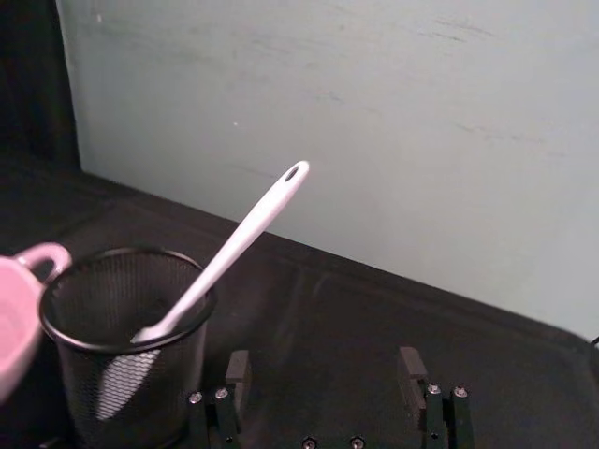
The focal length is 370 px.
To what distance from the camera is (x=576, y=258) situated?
0.666 m

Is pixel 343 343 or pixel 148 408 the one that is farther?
pixel 343 343

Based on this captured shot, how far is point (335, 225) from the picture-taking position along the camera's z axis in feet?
2.569

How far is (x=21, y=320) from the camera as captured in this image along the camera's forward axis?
0.244 metres

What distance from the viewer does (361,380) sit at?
1.027 feet

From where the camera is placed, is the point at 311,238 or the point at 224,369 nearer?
the point at 224,369

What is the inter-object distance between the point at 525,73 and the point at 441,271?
387 mm

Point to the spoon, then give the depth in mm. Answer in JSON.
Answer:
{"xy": [235, 247], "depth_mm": 206}

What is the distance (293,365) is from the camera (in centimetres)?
31.4

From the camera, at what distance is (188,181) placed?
847 millimetres

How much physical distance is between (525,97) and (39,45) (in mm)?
918

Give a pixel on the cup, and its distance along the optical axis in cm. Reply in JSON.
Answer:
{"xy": [126, 366], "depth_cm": 17.7}

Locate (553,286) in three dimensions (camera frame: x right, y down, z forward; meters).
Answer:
(0.489, 0.118, 0.701)

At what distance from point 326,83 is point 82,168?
2.166ft

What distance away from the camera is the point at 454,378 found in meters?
0.330

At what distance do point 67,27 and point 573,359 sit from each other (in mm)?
1032

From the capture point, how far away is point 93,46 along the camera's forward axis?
77.5 centimetres

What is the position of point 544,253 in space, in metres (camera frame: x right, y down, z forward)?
(0.455, 0.054, 0.678)

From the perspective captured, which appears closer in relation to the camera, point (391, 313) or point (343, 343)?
point (343, 343)
